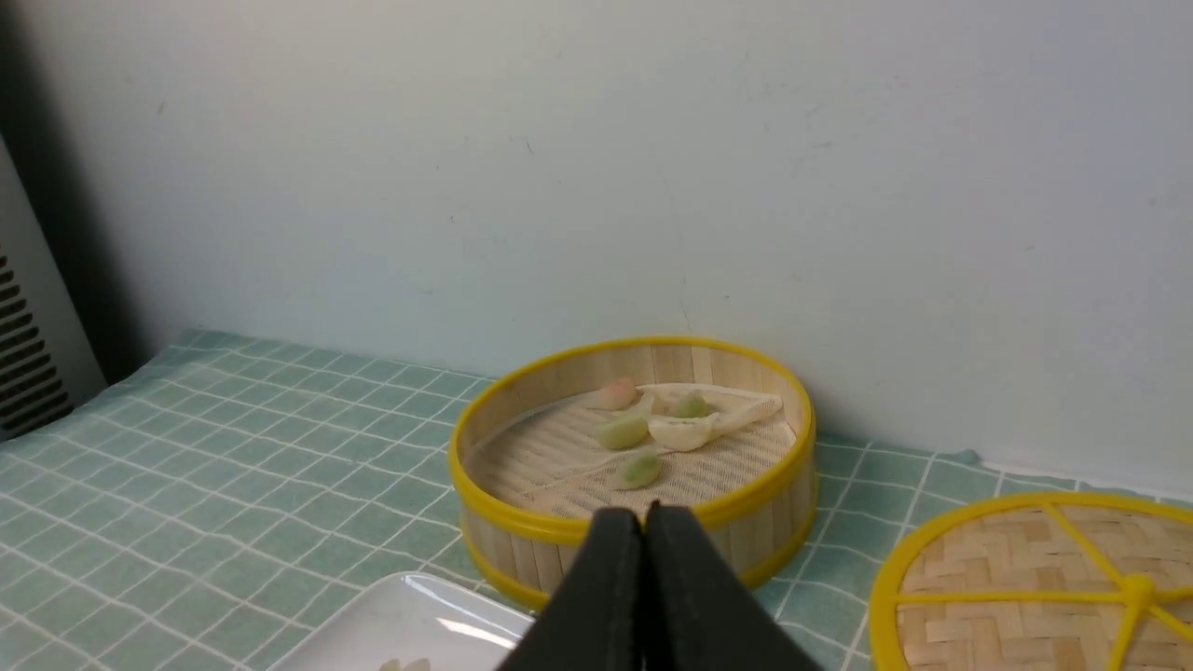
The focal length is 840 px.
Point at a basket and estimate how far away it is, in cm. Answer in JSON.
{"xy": [527, 532], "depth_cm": 51.5}
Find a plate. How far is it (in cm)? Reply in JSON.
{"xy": [416, 618], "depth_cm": 53.5}
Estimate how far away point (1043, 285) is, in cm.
55.7
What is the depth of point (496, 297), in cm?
82.4
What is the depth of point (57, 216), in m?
1.214
